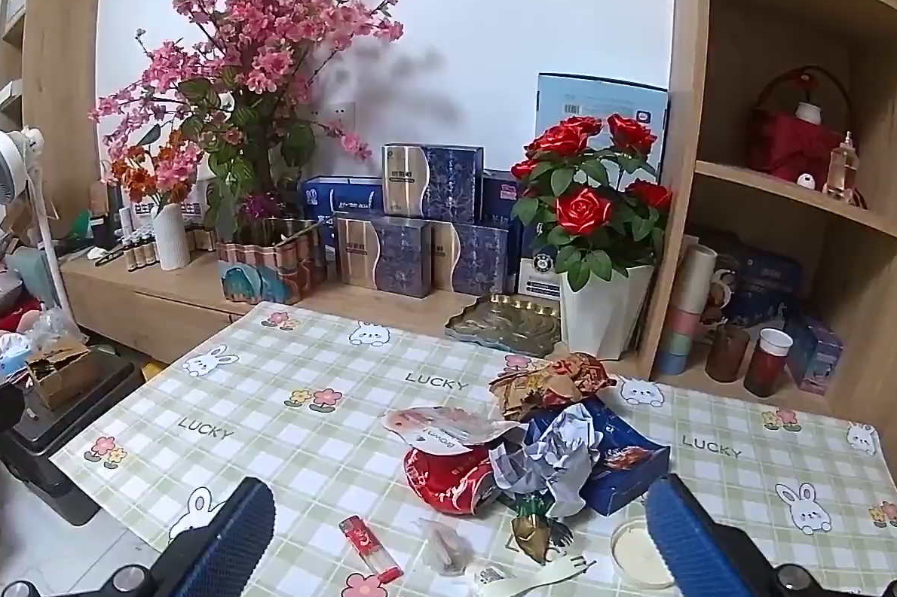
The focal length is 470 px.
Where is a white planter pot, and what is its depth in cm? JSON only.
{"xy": [601, 314], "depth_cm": 76.1}
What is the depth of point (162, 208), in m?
1.087
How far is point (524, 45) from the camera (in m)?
0.879
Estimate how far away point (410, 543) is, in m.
0.441
